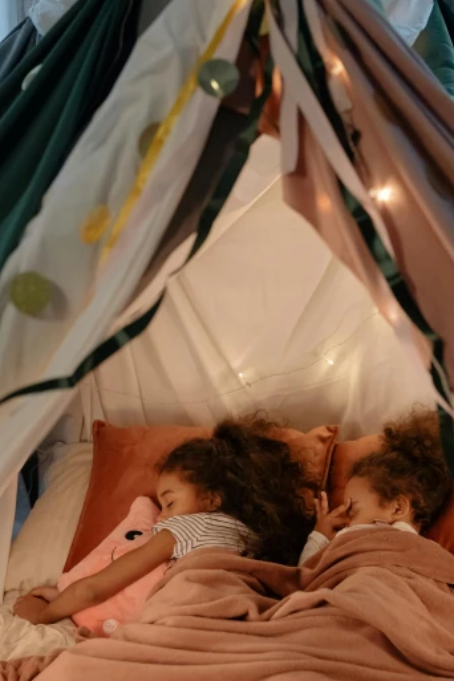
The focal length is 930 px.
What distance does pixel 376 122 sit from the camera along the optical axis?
1192 millimetres

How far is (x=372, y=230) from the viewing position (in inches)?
46.7

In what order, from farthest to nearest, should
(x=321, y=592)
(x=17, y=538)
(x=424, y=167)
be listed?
(x=17, y=538) → (x=321, y=592) → (x=424, y=167)

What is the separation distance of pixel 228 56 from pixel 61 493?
4.50ft

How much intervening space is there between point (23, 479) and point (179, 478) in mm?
612

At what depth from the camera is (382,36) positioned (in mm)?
1236

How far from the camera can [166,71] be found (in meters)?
1.25

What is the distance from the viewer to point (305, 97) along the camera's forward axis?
120 cm

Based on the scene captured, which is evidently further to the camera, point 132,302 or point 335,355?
point 335,355

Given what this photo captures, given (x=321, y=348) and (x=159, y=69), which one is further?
(x=321, y=348)

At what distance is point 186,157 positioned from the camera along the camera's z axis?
124 centimetres

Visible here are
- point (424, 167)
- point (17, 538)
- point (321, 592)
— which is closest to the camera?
point (424, 167)

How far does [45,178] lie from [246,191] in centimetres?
58

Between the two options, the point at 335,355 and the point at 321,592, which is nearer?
the point at 321,592

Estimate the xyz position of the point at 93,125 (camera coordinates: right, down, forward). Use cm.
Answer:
(-18, -28, 124)

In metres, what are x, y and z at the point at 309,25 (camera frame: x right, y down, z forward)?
(0.11, -0.41, 1.23)

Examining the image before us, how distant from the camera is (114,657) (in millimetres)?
1544

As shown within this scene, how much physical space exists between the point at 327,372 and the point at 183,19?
4.04 ft

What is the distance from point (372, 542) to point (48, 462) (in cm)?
102

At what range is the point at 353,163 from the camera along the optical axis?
48.7 inches

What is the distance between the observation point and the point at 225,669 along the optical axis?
148cm

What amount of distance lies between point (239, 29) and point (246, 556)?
1.10 meters

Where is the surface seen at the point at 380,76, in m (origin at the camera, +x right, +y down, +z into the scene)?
(0.20, -0.34, 1.22)
